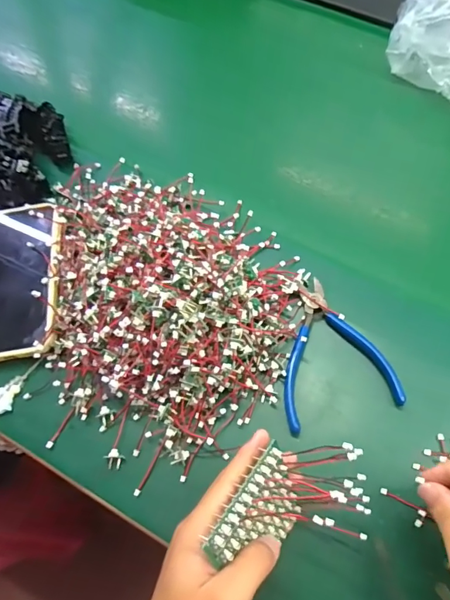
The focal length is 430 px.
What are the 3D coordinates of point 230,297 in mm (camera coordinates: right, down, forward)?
(6, 2, 388)

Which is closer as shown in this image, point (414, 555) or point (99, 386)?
point (414, 555)

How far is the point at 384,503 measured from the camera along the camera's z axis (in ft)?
1.030

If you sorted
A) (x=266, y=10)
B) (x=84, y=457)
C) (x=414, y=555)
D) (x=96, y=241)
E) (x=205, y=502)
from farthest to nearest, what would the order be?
(x=266, y=10) > (x=96, y=241) > (x=84, y=457) > (x=414, y=555) > (x=205, y=502)

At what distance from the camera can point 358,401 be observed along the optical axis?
365 millimetres

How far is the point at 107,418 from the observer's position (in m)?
0.386

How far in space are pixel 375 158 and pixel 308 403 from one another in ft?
2.469

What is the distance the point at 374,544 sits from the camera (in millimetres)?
301

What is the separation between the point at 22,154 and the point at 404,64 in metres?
0.458

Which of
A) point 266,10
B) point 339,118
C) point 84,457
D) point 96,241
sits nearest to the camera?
point 84,457

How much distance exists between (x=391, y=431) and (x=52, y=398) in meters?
0.301

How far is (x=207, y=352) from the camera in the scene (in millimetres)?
377

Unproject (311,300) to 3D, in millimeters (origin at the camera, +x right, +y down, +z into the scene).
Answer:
(82, 4, 406)

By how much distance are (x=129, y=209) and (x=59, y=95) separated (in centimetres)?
92.4

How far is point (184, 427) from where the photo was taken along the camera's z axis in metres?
0.365

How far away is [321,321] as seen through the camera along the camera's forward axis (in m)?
0.407

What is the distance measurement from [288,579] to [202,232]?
31.4 centimetres

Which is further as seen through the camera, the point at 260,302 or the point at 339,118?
the point at 339,118

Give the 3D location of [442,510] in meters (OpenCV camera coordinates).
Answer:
(0.136, 0.132, 0.240)

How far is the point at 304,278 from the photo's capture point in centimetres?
42.5

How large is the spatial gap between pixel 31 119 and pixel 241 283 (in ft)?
1.098

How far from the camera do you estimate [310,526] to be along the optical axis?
1.033 ft

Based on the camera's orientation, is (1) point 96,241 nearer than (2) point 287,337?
No
